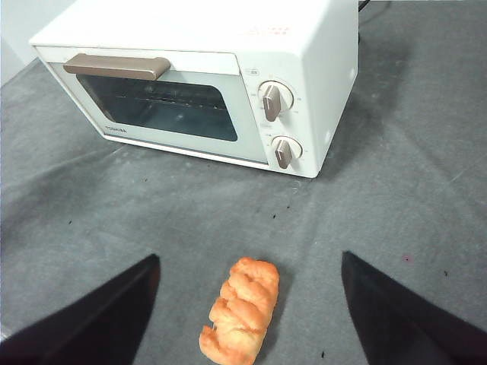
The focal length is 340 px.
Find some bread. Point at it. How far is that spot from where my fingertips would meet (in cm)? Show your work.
Where the fingertips would meet: at (252, 263), depth ≈ 12.3 cm
Bread: at (240, 308), depth ≈ 33.3 cm
Ahead = object depth − fingertip depth = 33.3 − 12.3 = 21.0 cm
Right of the fingertips ≈ -1.0 cm
Down from the fingertips ≈ 9.3 cm
Total distance = √(ahead² + right² + down²) = √(21.0² + (-1.0)² + 9.3²) = 23.0 cm
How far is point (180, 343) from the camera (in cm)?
36.2
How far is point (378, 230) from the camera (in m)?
0.386
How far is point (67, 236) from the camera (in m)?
0.487
